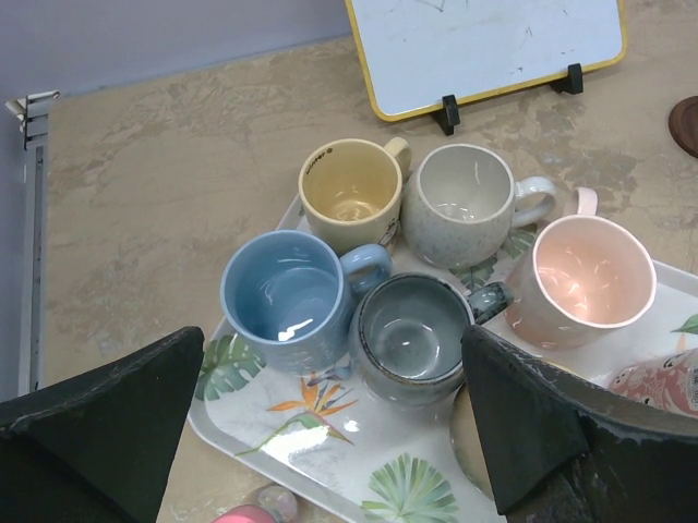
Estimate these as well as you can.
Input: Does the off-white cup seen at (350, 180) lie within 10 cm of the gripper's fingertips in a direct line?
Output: No.
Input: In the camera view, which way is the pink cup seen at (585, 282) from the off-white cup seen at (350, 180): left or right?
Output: right
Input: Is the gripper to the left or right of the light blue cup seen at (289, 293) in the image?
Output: right
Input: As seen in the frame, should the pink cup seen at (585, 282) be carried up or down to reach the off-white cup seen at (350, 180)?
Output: up
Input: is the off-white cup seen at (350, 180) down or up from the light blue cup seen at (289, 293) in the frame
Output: up
